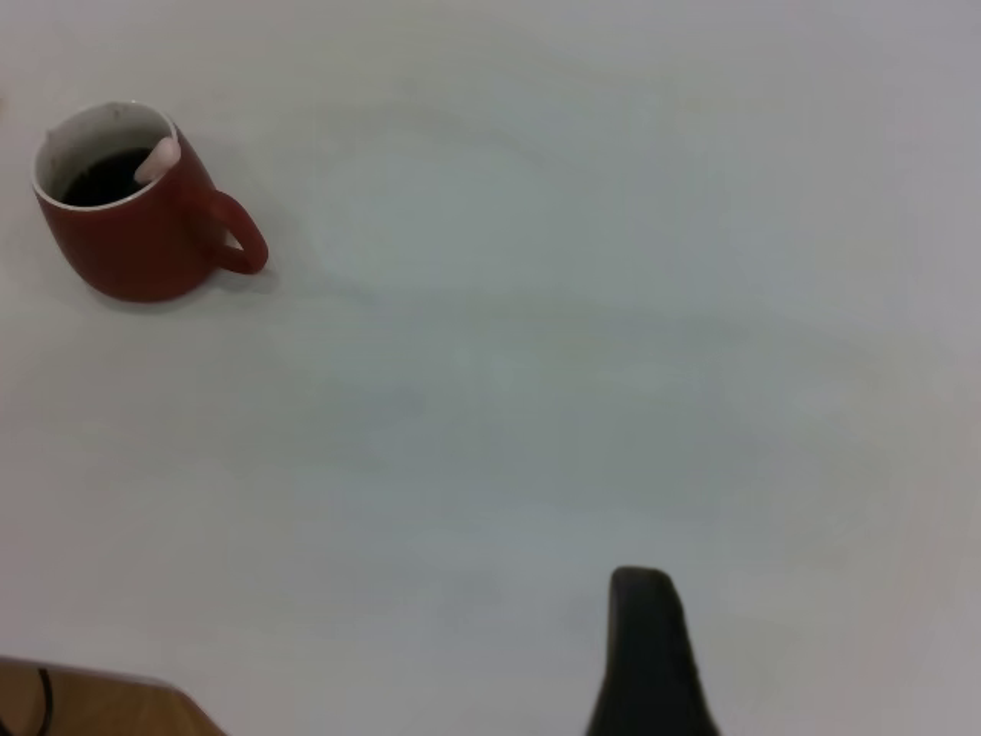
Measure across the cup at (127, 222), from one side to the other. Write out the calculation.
Actual span ≈ 9.5 cm
Edge pixels: (74, 266), (201, 162)
Span in pixels = √((201 - 74)² + (266 - 162)²) = 164 px
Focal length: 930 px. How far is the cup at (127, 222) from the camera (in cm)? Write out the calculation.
Distance from the camera = focal length × actual span / span in pixels = 930 × 9.5 / 164 = 53.9 cm
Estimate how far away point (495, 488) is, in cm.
51.7
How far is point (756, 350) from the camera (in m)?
0.56
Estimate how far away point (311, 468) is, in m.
0.52
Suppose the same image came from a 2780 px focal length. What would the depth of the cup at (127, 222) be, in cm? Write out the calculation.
Distance from the camera = focal length × actual span / span in pixels = 2780 × 9.5 / 164 = 161.0 cm
